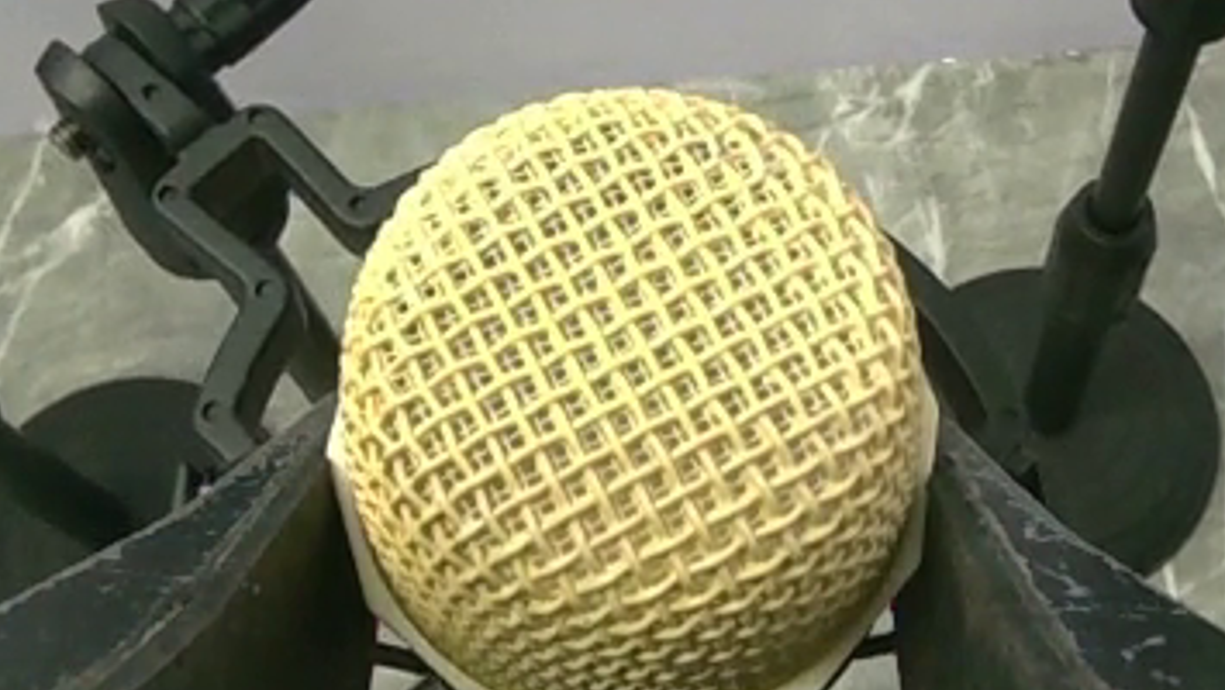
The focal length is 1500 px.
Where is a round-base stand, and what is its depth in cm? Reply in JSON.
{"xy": [1130, 460], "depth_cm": 45.8}
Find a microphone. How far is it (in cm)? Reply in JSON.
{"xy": [629, 426], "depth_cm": 11.4}
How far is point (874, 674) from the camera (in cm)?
45.0
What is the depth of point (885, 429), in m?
0.119
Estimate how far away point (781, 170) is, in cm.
12.4
